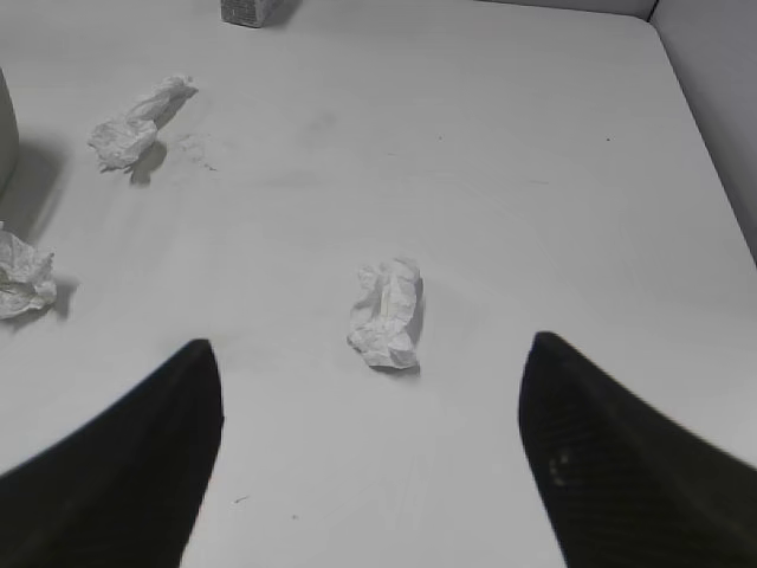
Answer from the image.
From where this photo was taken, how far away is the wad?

From the viewpoint of this photo, the wad is 14.7 in away.

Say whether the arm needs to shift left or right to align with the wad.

To line up with the wad, the gripper must shift right.

